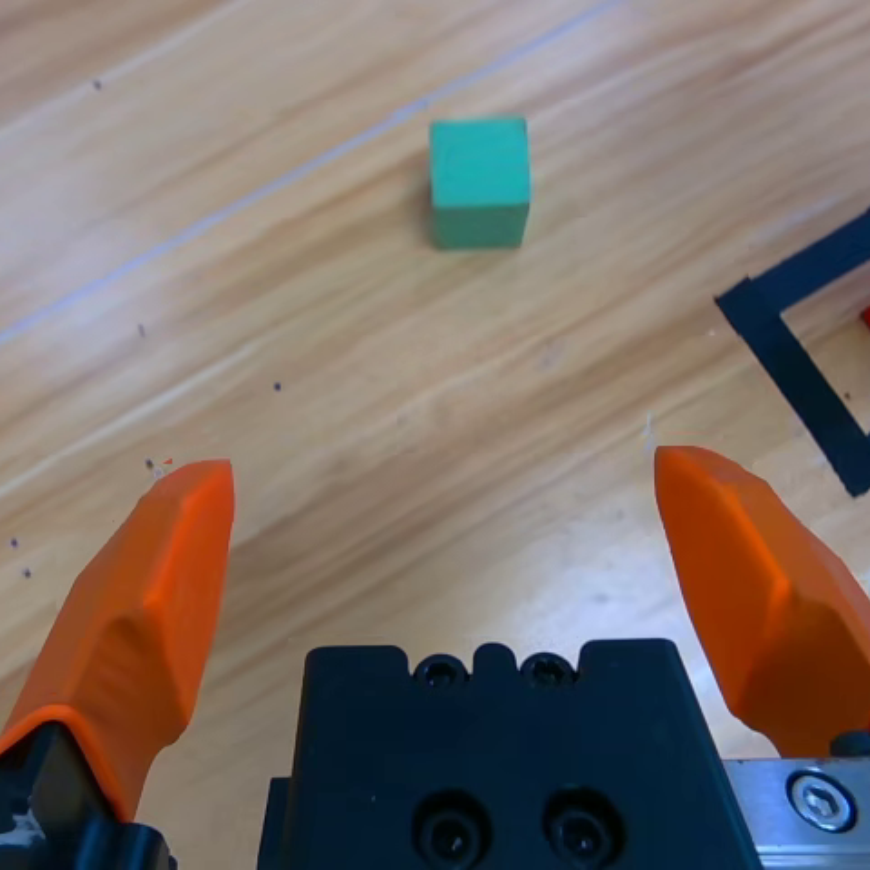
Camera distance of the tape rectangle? 12.2 in.
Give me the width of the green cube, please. 1.6 in.
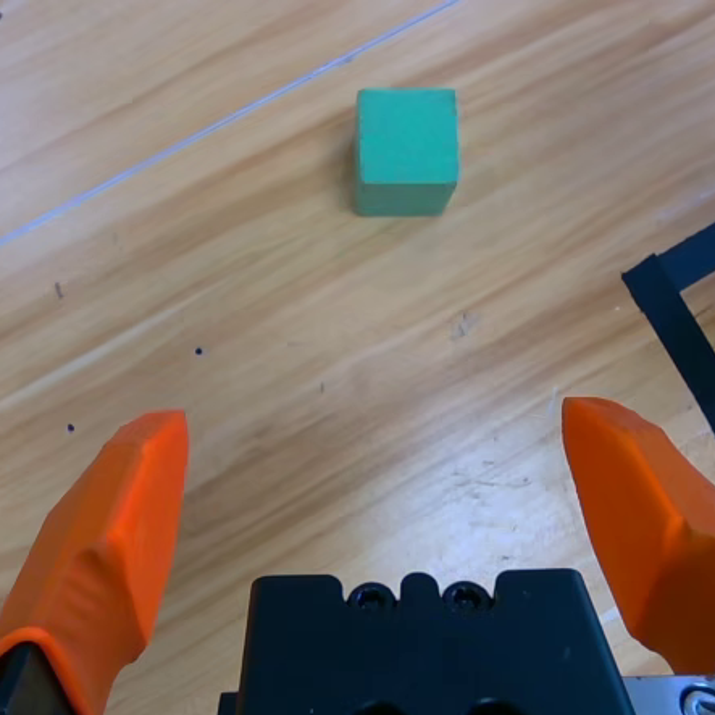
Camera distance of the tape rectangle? 11.7 in.
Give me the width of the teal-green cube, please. 1.7 in.
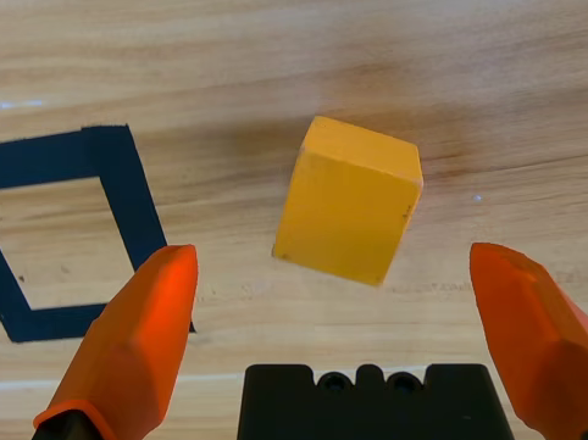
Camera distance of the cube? 5.7 in.
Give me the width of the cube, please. 1.5 in.
